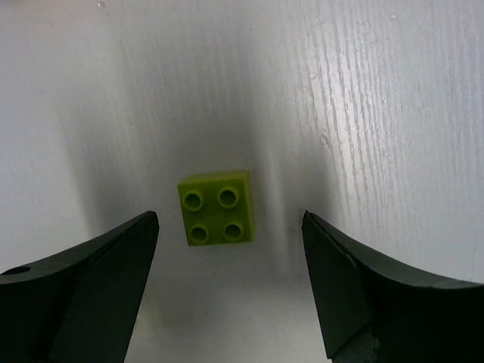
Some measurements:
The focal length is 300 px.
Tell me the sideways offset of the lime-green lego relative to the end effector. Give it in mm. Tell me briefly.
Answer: 5 millimeters left to line up with the lime-green lego.
